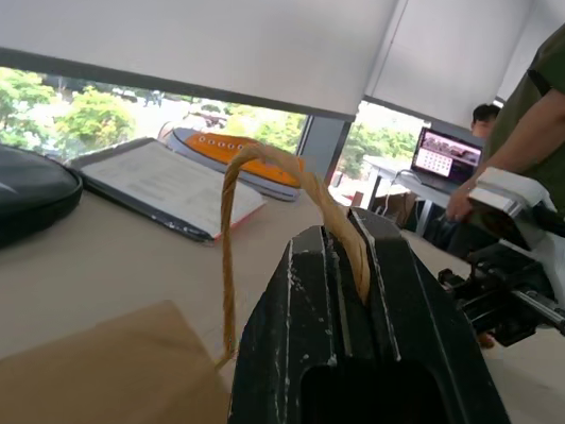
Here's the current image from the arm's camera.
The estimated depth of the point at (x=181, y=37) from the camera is 87.5 centimeters.
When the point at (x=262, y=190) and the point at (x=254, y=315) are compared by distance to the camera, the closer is the point at (x=254, y=315).
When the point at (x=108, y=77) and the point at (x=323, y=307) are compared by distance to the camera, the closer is the point at (x=323, y=307).
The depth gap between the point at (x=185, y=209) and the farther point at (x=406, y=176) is 110.7 centimeters.
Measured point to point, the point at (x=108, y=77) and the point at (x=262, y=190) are 36.5 centimeters apart.
